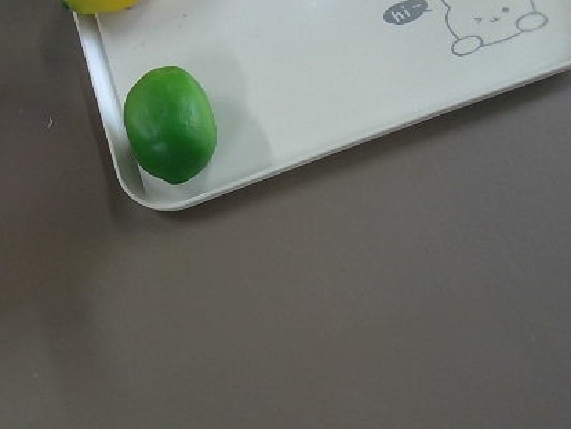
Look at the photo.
(1) Not the pixel distance, the real one: how far is the spot at pixel (x=417, y=64) from the spot at pixel (x=447, y=275)? Answer in a sentence.
Solution: The actual distance between the spot at pixel (x=417, y=64) and the spot at pixel (x=447, y=275) is close to 134 mm.
(2) Distance of the spot at pixel (x=502, y=404) from the lens? Answer in a sentence.
Solution: In this image, the depth of the spot at pixel (x=502, y=404) is roughly 331 mm.
(3) distance camera the spot at pixel (x=94, y=424)
Answer in a sentence.
Solution: In this image, the depth of the spot at pixel (x=94, y=424) is roughly 348 mm.
(4) Between the spot at pixel (x=206, y=51) and the spot at pixel (x=447, y=275), which is nearer the lens? Answer in a sentence.
Solution: Looking at the spot at pixel (x=447, y=275) and the spot at pixel (x=206, y=51), the camera sits closer to the spot at pixel (x=447, y=275).
